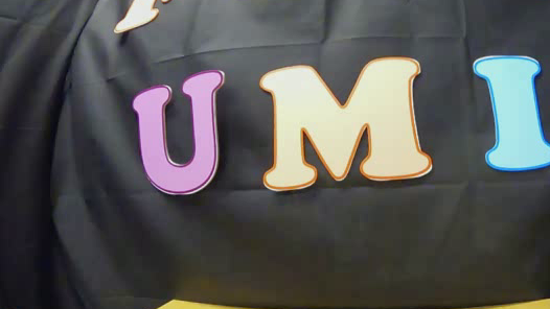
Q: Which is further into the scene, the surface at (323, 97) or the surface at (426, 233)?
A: My answer is the surface at (323, 97).
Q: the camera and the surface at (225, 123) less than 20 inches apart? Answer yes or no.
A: No
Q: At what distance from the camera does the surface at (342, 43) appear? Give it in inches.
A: The surface at (342, 43) sits about 32.1 inches away.
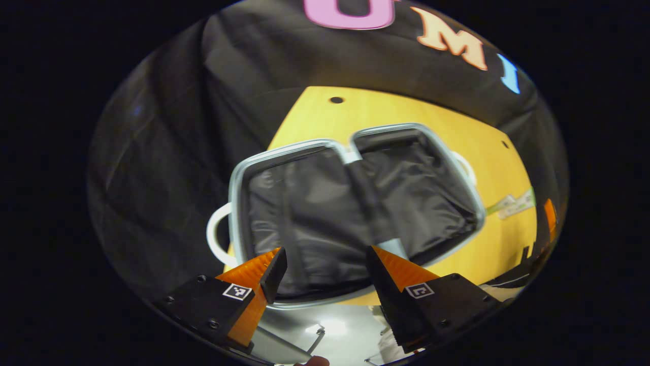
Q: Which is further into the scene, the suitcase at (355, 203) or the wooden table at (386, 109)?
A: My answer is the wooden table.
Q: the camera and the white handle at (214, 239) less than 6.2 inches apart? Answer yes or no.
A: No
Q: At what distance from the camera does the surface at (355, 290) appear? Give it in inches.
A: The surface at (355, 290) sits about 7.4 inches away.
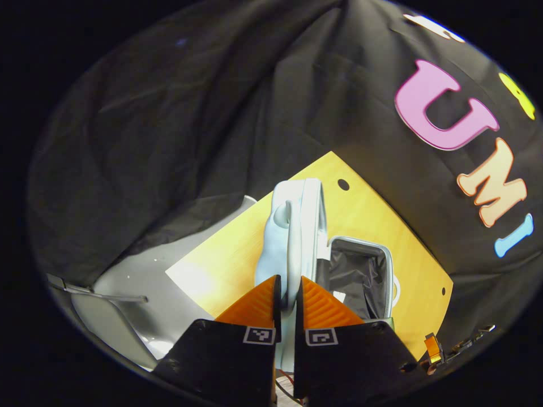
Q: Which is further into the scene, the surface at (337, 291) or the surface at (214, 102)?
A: My answer is the surface at (214, 102).
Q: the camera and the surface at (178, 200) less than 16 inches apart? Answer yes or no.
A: No
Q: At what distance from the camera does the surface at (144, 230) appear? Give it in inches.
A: The surface at (144, 230) sits about 28.2 inches away.
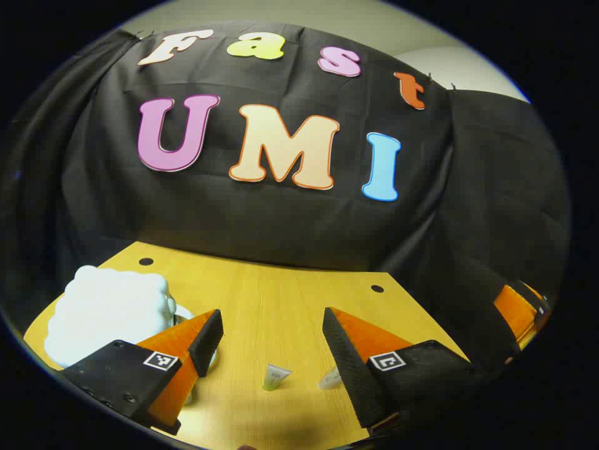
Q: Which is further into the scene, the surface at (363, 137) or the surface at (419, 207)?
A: My answer is the surface at (419, 207).
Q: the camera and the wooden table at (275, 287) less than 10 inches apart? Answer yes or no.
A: No
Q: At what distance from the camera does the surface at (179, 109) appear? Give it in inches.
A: The surface at (179, 109) sits about 16.2 inches away.
